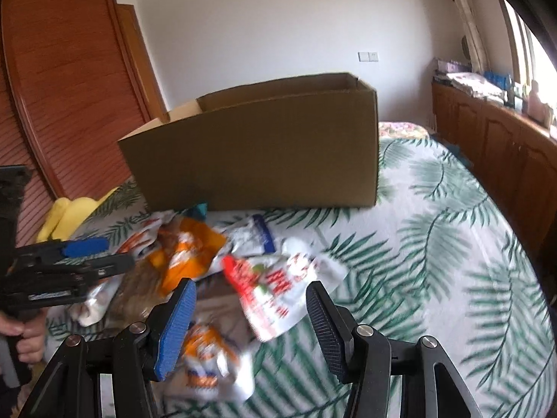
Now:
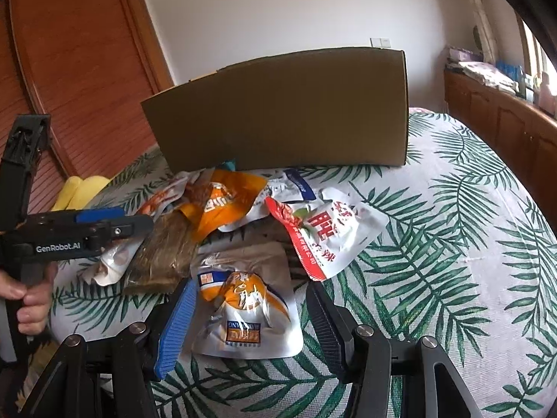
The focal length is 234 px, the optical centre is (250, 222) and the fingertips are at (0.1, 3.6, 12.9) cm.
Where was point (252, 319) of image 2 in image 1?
[208, 369]
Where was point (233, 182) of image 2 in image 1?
[199, 232]
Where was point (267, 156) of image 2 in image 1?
[239, 197]
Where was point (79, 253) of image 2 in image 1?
[67, 299]
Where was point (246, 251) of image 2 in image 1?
[209, 302]
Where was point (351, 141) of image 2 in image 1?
[319, 184]
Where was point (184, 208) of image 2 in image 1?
[155, 257]
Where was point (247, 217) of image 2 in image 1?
[210, 270]
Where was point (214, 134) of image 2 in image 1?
[187, 176]
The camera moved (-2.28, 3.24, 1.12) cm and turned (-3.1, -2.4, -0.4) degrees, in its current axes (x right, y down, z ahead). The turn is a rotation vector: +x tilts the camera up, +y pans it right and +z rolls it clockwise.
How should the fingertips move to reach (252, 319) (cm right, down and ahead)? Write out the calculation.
Match in image 1: (208, 369)
Lens distortion: too large to triangulate
Depth by eye ≈ 12.1 cm
Right of the camera ≈ 0.1 cm
Down from the camera ≈ 5.3 cm
From the fingertips = (right, down, depth) - fingertips = (0.1, 5.3, 12.1) - (0.1, 3.6, 12.9) = (0.0, 1.7, -0.8) cm
Between the fingers? maybe
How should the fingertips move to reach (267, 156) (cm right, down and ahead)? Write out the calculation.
Match in image 1: (239, 197)
Lens distortion: too large to triangulate
Depth by eye ≈ 25.3 cm
Right of the camera ≈ 1.9 cm
Down from the camera ≈ -7.4 cm
From the fingertips = (right, down, depth) - fingertips = (1.9, -7.4, 25.3) - (0.1, 3.6, 12.9) = (1.8, -11.0, 12.4) cm
Between the fingers? no
